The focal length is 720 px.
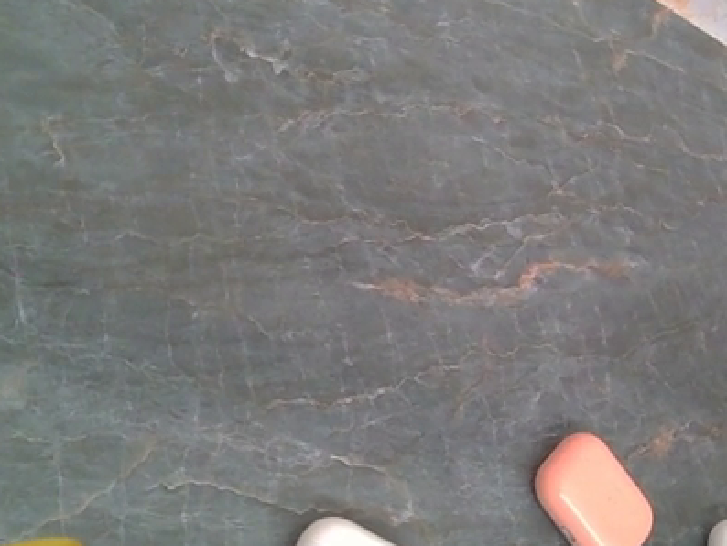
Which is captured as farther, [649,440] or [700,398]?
[700,398]

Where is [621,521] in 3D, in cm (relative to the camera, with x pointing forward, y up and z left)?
(31.3, -11.3, -11.8)

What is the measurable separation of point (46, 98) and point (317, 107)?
0.386 feet

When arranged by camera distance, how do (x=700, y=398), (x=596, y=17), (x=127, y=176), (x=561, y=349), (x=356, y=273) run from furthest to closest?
(x=596, y=17) > (x=700, y=398) > (x=561, y=349) > (x=356, y=273) > (x=127, y=176)

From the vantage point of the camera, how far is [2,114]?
29.5cm

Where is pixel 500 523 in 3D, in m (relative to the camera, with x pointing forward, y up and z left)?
(0.310, -0.111, -0.061)

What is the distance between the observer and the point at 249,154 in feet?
1.090

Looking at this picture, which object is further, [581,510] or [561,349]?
[561,349]

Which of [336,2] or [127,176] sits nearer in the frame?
[127,176]

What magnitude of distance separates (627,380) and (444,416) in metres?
0.118

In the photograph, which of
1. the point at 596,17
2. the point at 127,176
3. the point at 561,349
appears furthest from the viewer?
the point at 596,17

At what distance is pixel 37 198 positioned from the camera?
28.7cm

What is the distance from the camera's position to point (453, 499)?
30.5 centimetres

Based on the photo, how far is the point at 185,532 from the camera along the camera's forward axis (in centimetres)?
26.0

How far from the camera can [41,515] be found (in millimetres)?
246

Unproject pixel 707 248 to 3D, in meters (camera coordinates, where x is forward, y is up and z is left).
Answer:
(0.442, 0.016, -0.221)

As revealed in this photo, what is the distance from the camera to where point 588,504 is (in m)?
0.309

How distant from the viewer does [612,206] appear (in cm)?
41.9

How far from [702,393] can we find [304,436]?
239 millimetres

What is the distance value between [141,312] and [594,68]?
1.083 ft

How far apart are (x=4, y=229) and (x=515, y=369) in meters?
0.224

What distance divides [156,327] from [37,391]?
0.153 feet

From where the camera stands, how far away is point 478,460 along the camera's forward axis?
0.318 m
